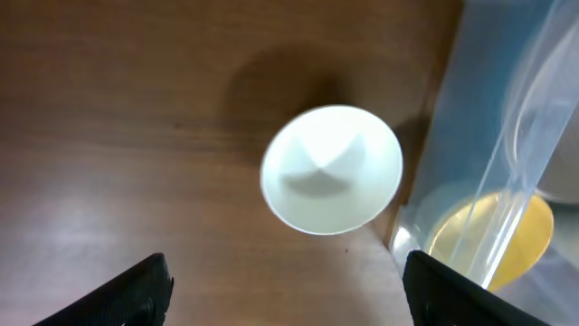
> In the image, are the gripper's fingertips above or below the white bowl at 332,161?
below
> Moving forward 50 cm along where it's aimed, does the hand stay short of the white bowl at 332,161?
no
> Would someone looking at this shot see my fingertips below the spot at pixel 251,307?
no
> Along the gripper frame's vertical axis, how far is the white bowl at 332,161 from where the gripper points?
5.6 cm down
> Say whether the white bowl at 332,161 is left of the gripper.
no
